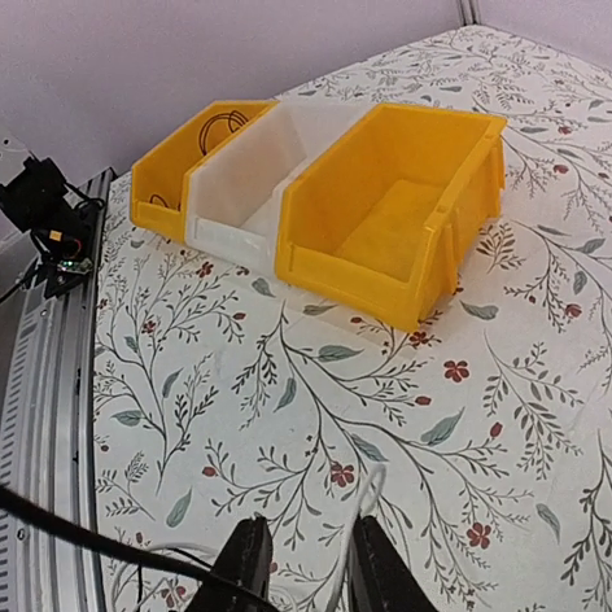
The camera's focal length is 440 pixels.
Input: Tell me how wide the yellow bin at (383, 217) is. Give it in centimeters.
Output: 13.2
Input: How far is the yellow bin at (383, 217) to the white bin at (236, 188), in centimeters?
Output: 14.5
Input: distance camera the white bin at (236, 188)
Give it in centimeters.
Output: 41.7
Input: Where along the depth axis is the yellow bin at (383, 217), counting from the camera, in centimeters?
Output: 37.4
